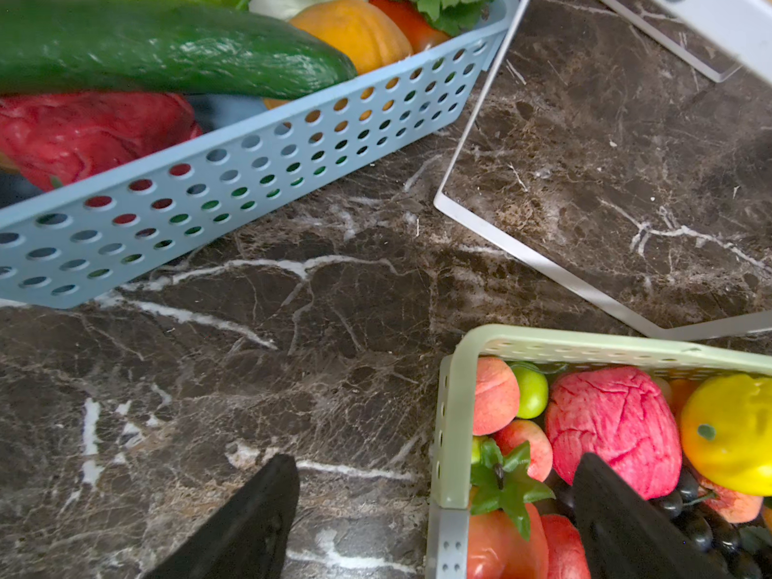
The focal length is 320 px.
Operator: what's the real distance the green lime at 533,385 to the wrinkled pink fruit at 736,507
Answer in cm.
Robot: Roughly 14.2 centimetres.
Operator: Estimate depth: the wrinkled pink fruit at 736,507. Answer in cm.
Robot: Roughly 19.3 centimetres.
